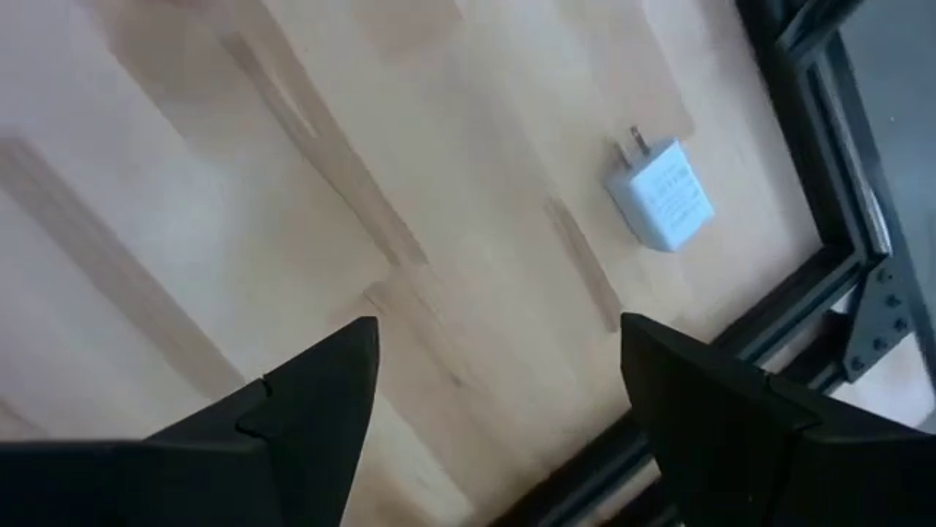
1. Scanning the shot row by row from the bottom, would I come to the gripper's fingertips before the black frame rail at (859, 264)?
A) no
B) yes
B) yes
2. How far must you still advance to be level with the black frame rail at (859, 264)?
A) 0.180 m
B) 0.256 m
A) 0.180 m
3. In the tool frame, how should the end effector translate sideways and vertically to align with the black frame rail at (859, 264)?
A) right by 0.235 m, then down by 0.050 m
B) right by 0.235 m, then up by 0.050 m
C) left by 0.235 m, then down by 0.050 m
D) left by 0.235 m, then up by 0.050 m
A) right by 0.235 m, then down by 0.050 m
